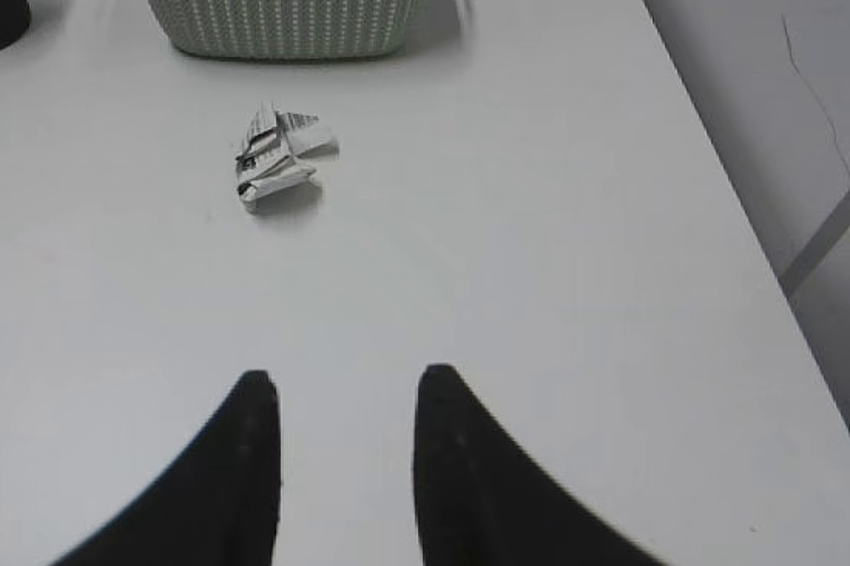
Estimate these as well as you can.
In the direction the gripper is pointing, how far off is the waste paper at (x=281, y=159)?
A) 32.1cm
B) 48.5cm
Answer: A)
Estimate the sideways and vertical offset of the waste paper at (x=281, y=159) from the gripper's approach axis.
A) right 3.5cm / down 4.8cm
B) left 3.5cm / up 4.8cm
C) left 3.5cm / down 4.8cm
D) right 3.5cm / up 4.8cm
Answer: C)
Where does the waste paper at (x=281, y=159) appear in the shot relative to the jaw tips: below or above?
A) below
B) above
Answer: B)
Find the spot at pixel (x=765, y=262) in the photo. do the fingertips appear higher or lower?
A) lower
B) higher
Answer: A)
